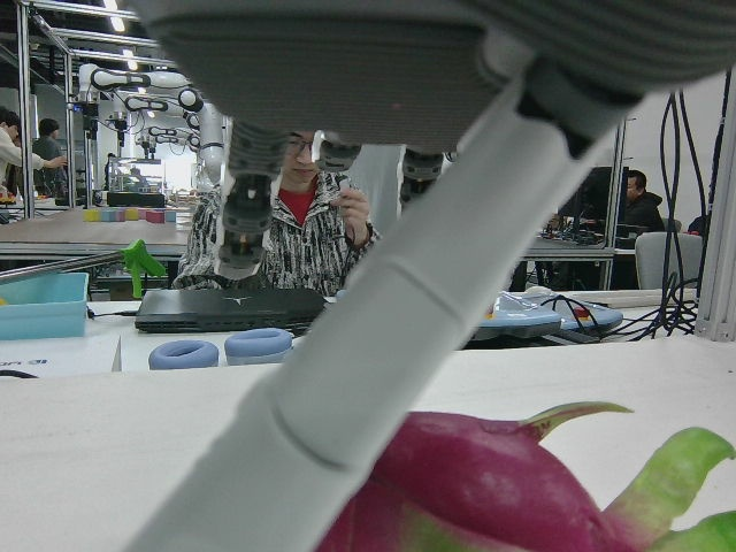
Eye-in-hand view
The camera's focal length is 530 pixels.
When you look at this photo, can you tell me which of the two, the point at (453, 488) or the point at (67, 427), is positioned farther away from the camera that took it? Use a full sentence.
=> For the point at (453, 488) versus the point at (67, 427), the deeper object is the point at (67, 427).
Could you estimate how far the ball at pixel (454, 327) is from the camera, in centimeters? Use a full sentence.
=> I don't see the ball anywhere in the frame.
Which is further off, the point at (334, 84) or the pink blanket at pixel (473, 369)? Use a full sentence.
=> No pink blanket in view, so I can't say.
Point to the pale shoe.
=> I can't find the pale shoe in this picture.
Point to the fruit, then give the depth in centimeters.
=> (483, 483), 15.4 centimetres
